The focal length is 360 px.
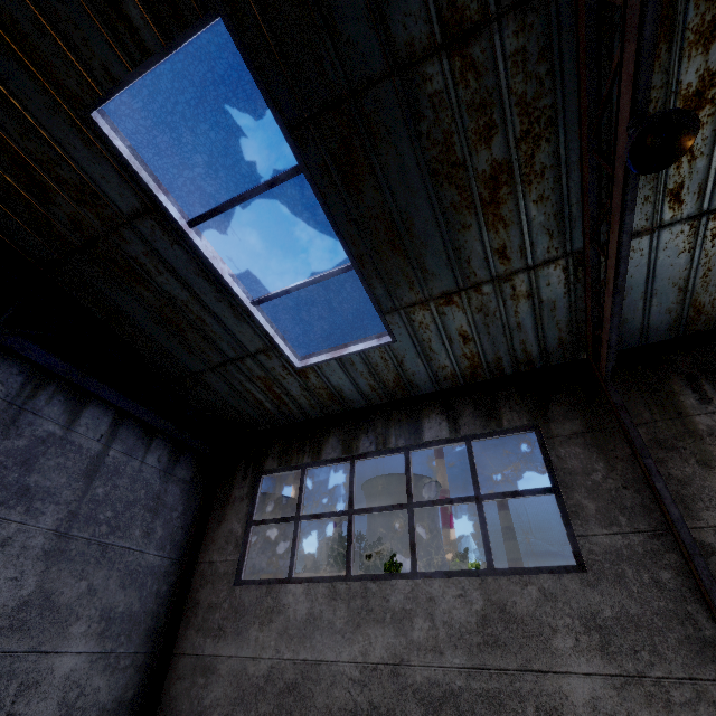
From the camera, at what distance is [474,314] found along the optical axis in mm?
5559

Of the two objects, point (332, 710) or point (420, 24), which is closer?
point (420, 24)

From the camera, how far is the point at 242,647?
5.69m

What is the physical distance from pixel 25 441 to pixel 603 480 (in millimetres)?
8191

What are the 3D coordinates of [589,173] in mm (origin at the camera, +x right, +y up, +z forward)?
(2463, 1962, 3816)

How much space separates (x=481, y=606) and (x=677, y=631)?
6.63 ft

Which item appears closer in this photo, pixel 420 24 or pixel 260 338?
pixel 420 24

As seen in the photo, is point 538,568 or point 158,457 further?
point 158,457

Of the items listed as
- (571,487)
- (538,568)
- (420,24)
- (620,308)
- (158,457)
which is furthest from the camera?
(158,457)

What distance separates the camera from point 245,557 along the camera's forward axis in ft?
21.9

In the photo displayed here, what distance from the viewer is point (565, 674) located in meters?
4.01

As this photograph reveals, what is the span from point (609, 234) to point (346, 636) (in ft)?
20.2

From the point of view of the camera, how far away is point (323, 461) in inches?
282

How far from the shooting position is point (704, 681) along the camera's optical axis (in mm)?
3572

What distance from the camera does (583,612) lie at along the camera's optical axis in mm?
4238

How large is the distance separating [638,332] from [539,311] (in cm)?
165

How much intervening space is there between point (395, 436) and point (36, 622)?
5744 mm

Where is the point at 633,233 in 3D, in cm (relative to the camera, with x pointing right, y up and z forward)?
(345, 156, 448)

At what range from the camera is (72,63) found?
3.65 metres

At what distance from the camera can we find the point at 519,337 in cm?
582

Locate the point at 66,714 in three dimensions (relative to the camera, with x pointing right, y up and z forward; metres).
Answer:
(-3.93, -4.81, 4.83)

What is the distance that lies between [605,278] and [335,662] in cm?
618

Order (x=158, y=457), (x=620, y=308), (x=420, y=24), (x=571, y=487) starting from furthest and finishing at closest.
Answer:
1. (x=158, y=457)
2. (x=571, y=487)
3. (x=620, y=308)
4. (x=420, y=24)
